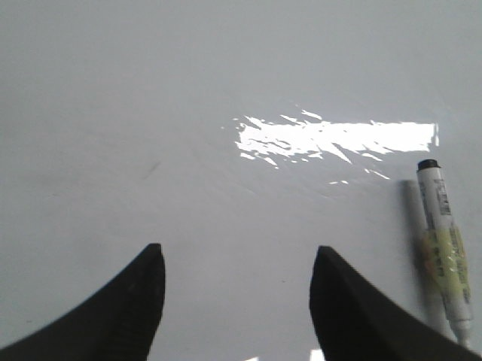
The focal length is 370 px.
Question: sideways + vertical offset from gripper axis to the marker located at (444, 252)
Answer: right 13.4 centimetres, then down 6.6 centimetres

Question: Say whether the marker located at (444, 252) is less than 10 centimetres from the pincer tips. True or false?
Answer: false

